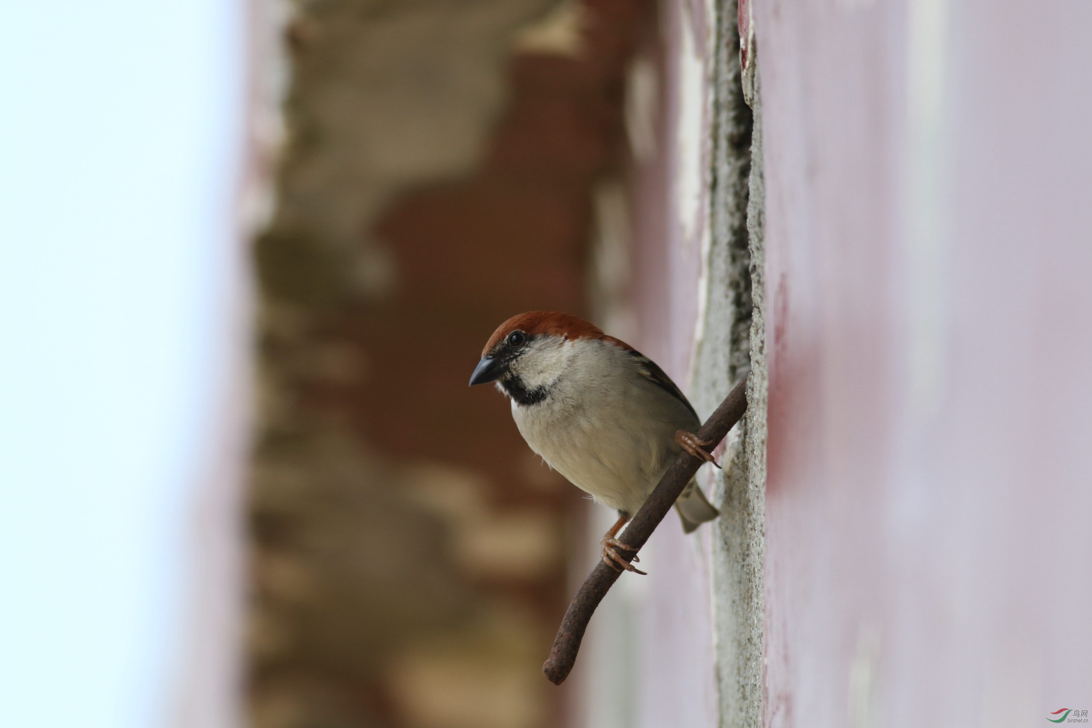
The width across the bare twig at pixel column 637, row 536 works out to 0.8 cm.
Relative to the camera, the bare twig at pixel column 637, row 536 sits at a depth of 49.3 cm.
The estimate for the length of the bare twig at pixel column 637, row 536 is 11.5 cm.
